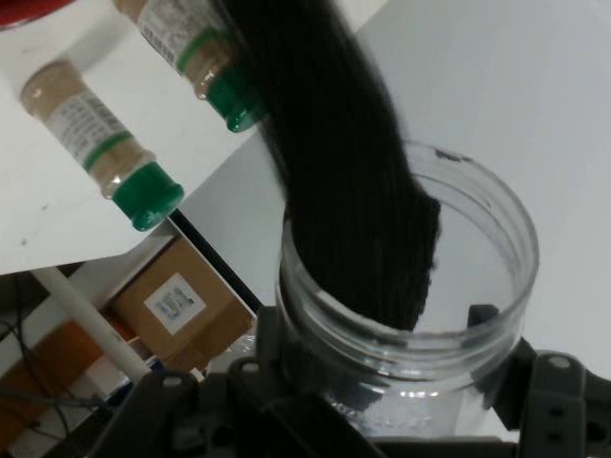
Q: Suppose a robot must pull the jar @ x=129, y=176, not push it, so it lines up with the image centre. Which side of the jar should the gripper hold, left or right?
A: right
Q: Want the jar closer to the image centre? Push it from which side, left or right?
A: left
